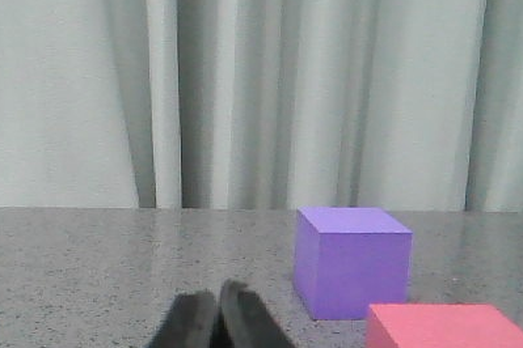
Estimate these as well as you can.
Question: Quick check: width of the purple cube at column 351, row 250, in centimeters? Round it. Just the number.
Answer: 8

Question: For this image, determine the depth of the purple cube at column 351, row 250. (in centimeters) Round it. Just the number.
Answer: 41

